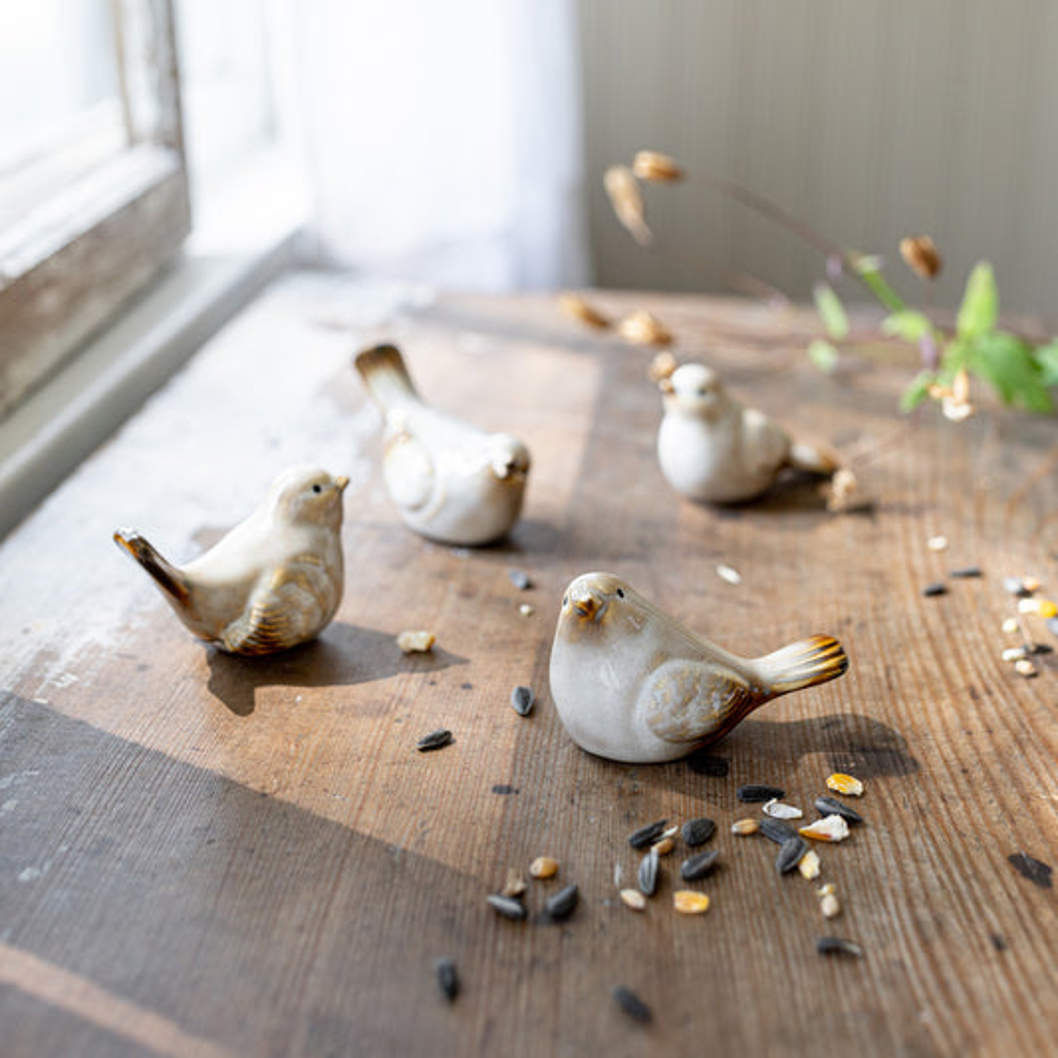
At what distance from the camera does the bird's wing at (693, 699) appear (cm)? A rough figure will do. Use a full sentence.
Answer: Relative to the camera, the bird's wing at (693, 699) sits at a depth of 51 cm.
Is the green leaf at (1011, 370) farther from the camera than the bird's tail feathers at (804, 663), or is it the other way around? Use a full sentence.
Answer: Seen from the camera, of the green leaf at (1011, 370) and the bird's tail feathers at (804, 663) the further one is the green leaf.
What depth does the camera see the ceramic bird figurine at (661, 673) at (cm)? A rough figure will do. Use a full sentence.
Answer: The ceramic bird figurine at (661, 673) lies at roughly 51 cm from the camera.
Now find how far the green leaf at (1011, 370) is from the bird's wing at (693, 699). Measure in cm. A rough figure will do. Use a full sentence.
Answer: distance from the bird's wing at (693, 699) to the green leaf at (1011, 370) is roughly 28 cm
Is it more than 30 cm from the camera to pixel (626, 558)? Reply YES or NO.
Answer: YES
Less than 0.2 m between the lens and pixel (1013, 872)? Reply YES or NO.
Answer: NO
